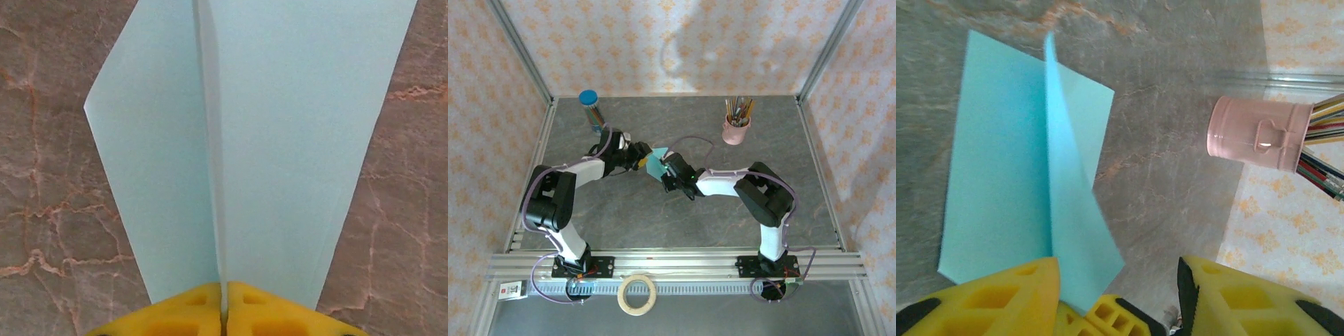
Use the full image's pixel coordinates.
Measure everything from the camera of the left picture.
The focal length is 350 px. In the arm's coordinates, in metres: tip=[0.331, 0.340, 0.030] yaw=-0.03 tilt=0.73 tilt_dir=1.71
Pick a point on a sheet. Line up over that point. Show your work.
Sheet: pixel (284, 92)
Going straight down, the gripper lands at: (231, 294)
Offset right in the picture ≈ 0.019 m
Offset up in the picture ≈ 0.065 m
Picture right, in the arm's axes = (cos(yaw), sin(yaw)) = (cos(-0.03), sin(-0.03)) = (1.000, -0.030)
Picture up, in the arm's axes = (-sin(yaw), cos(yaw)) = (0.030, 1.000)
Move = offset right × picture right + offset up × picture up = 0.019 × (1.000, -0.030) + 0.065 × (0.030, 1.000) = (0.021, 0.064) m
New position = tip + move = (0.331, 0.340) + (0.021, 0.064) = (0.352, 0.404) m
Distance to move = √(0.021² + 0.064²) = 0.067 m
Lined up before moving (within 0.02 m)? 0.067 ≥ 0.02, so no
